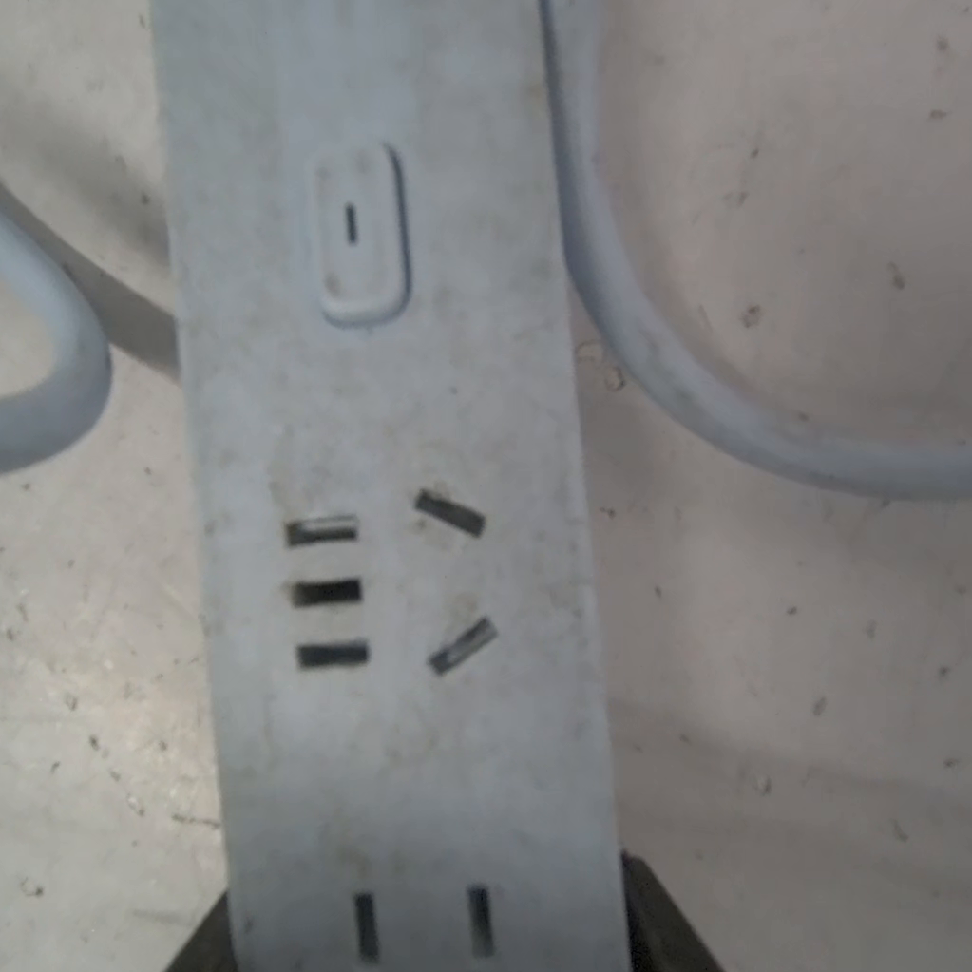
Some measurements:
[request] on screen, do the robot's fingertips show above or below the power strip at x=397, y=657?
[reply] below
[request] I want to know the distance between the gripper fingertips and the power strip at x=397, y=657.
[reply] 0.043 m
